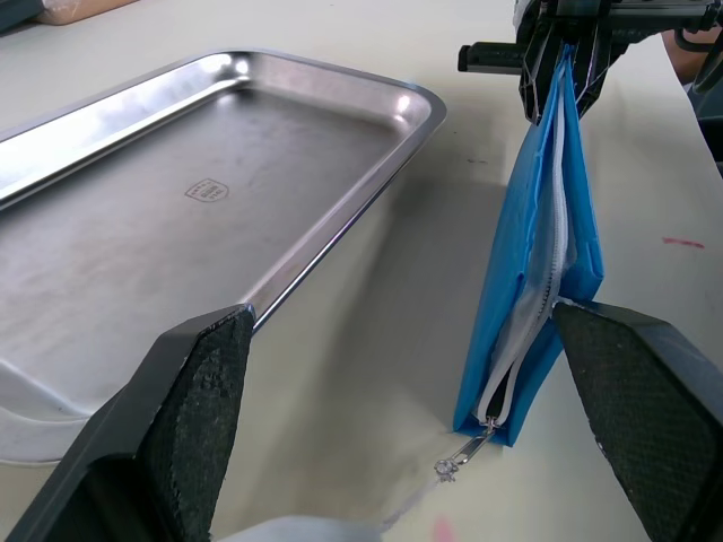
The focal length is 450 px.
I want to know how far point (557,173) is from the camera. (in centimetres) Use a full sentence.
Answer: In camera coordinates, point (557,173) has a depth of 12.2 cm.
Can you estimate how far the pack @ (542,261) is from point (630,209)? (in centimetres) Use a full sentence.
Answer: Between point (630,209) and the pack @ (542,261), the distance is 18.9 cm.
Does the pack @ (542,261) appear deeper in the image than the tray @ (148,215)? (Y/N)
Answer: N
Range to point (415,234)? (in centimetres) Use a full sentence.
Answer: Point (415,234) lies at roughly 23.1 cm from the camera.
